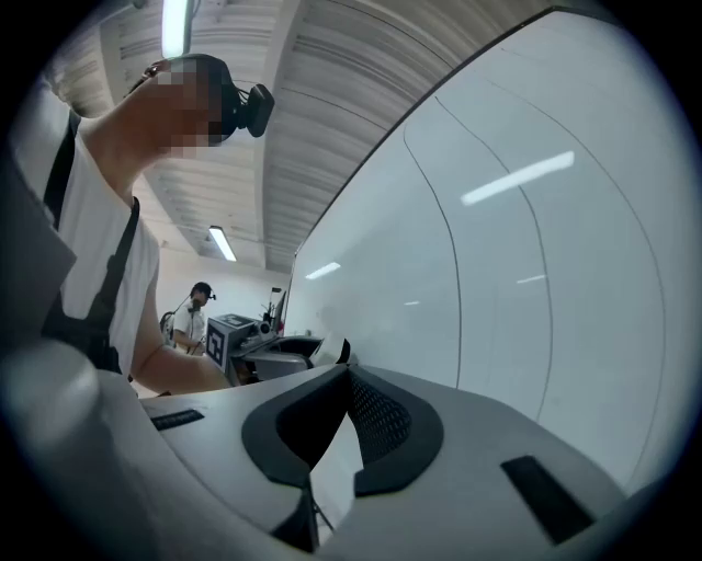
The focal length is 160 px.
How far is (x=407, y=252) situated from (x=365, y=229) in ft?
0.47

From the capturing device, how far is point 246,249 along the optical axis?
10.947 feet

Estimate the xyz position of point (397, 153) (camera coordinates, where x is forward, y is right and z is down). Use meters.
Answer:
(0.306, 0.105, -0.268)

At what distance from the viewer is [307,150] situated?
1.51 metres

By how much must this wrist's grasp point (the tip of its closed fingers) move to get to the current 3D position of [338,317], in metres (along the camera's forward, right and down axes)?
(0.250, -0.017, 0.035)

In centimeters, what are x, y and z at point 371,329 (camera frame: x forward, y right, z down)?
(25.7, 3.5, 8.3)

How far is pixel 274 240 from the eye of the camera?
3.23m

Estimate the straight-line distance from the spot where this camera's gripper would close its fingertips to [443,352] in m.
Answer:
0.12

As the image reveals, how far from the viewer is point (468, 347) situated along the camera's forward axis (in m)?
0.13

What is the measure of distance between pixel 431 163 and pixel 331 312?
360mm

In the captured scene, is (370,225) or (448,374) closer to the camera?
(448,374)

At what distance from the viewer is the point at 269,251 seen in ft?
11.99

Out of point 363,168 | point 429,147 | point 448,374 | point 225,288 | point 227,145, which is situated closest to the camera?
point 448,374

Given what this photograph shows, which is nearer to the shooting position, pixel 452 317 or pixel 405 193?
pixel 452 317

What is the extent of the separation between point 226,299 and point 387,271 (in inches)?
163.76

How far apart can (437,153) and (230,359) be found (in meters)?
0.43

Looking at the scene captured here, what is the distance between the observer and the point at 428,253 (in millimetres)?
198

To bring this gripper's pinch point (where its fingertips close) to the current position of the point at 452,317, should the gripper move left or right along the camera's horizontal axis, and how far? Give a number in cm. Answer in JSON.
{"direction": "right", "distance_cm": 11.3}

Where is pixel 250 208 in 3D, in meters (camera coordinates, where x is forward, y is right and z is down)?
(2.290, -1.552, -1.078)

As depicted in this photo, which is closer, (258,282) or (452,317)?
(452,317)

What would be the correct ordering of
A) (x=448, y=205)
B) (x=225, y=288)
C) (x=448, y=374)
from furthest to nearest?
(x=225, y=288)
(x=448, y=205)
(x=448, y=374)

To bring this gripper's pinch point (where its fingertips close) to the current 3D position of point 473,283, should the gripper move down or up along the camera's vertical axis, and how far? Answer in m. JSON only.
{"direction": "up", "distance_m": 0.047}

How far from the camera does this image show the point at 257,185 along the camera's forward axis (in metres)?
1.62

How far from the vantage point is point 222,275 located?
3375mm

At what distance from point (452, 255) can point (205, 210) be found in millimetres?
3445

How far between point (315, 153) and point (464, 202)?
6.338 ft

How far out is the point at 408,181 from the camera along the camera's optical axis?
25.9 centimetres
